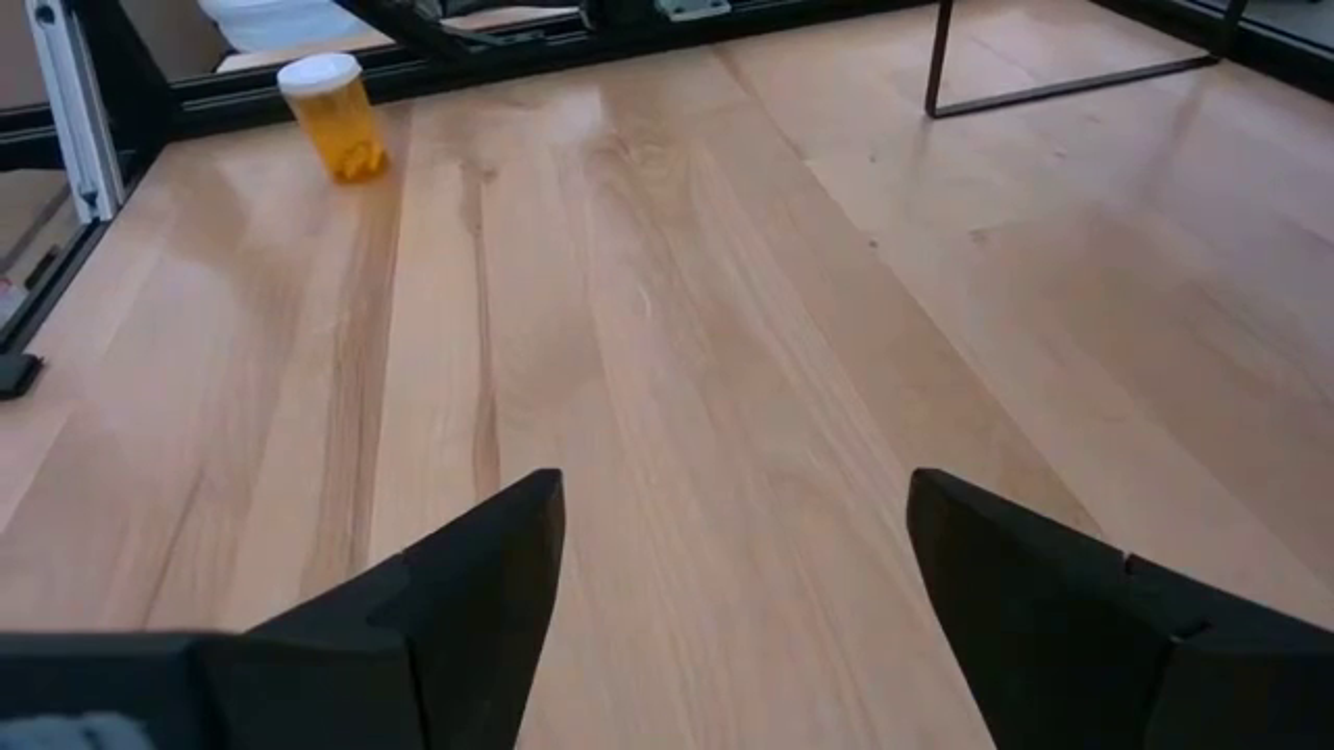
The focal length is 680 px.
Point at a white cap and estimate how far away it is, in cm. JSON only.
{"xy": [326, 71], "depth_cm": 38.8}
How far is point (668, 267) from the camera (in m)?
0.332
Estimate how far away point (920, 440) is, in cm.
24.4
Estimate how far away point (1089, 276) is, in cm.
29.8
